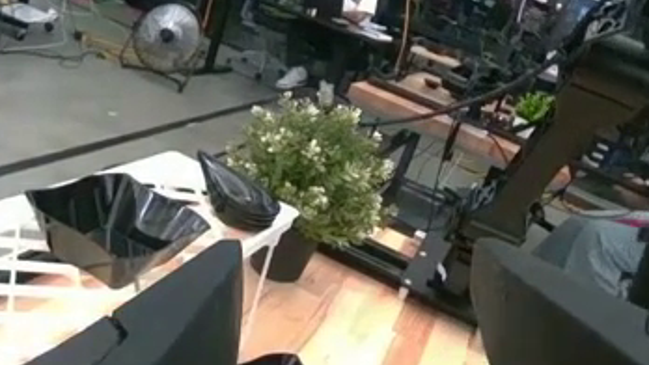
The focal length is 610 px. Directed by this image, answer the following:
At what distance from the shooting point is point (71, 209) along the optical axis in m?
0.371

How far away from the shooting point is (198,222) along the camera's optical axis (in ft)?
1.330

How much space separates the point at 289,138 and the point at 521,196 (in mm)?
261

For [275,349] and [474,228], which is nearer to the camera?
[275,349]

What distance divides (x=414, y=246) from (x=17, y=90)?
305.1cm

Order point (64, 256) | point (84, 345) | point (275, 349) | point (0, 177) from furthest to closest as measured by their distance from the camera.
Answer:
point (0, 177) → point (275, 349) → point (64, 256) → point (84, 345)

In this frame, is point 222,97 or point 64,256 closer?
point 64,256

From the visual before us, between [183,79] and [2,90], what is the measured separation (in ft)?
4.863

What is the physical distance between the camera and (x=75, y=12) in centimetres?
471.5

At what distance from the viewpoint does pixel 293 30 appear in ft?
13.283

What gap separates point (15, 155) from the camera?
256.4 centimetres

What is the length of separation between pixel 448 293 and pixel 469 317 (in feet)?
0.127

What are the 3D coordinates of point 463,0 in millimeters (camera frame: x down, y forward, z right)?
(-1169, 3870, 889)

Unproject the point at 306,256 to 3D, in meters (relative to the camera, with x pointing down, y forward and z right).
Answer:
(0.082, 0.684, -0.021)

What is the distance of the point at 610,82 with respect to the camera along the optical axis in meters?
0.534

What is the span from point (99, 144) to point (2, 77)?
3.059ft

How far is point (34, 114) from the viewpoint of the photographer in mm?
3029

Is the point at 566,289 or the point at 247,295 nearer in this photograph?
the point at 566,289

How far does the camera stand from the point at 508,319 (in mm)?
92

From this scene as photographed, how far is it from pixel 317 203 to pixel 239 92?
4.157 m

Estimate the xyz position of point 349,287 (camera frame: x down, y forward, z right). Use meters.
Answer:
(0.126, 0.734, 0.030)

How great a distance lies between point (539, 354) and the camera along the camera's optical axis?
0.083 meters

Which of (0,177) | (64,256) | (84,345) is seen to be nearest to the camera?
(84,345)
